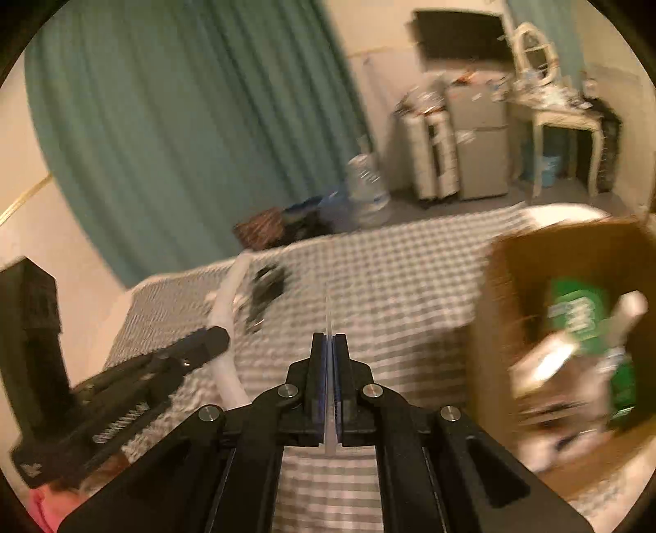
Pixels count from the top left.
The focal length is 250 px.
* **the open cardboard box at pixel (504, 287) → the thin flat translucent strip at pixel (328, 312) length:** 0.270 m.
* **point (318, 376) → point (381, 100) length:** 2.000 m.
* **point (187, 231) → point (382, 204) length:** 1.179 m.
